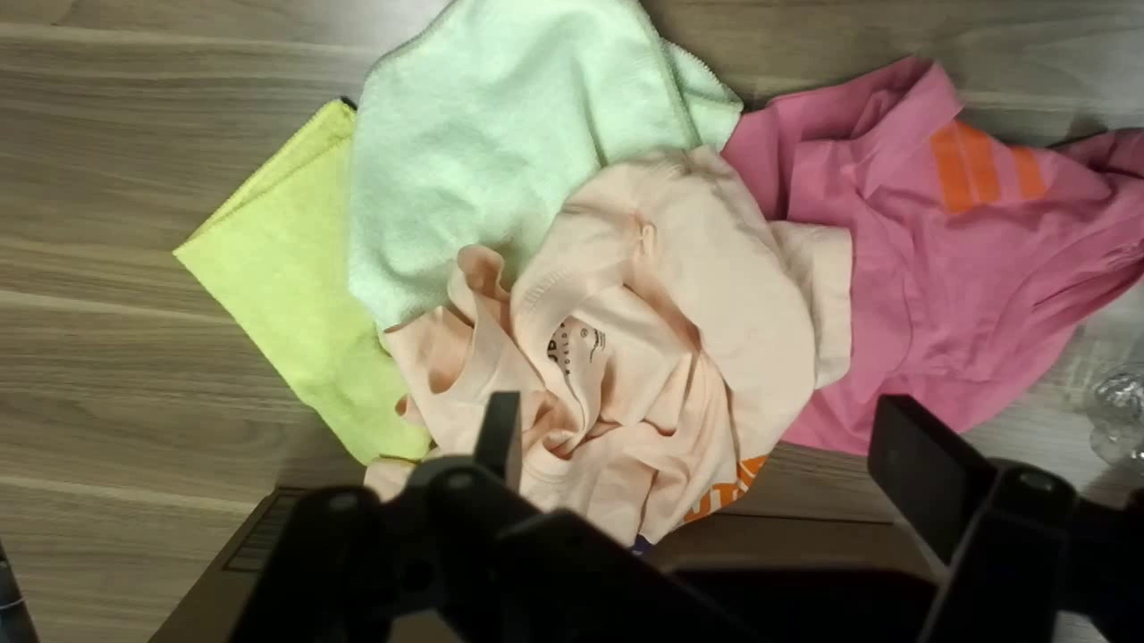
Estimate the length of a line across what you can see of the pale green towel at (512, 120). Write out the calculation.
Actual size ≈ 18.8 cm
Edges: (347, 222), (657, 31)
Size in pixels = sqrt((657 - 347)^2 + (222 - 31)^2) = 364 px
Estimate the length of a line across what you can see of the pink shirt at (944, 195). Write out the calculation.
Actual size ≈ 21.5 cm
Edges: (916, 59), (990, 417)
Size in pixels = sqrt((990 - 916)^2 + (417 - 59)^2) = 366 px
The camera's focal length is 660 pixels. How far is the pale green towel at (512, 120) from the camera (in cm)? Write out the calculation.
Distance = focal length * actual size / size in pixels = 660 * 18.8 / 364 = 34.1 cm
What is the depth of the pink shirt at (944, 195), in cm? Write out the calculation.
Distance = focal length * actual size / size in pixels = 660 * 21.5 / 366 = 38.8 cm
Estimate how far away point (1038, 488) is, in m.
0.113
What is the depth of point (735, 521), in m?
0.463
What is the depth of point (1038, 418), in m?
0.419
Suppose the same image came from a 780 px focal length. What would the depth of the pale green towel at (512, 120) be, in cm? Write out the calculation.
Distance = focal length * actual size / size in pixels = 780 * 18.8 / 364 = 40.3 cm
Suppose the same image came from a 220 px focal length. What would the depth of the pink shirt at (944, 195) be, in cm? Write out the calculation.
Distance = focal length * actual size / size in pixels = 220 * 21.5 / 366 = 12.9 cm
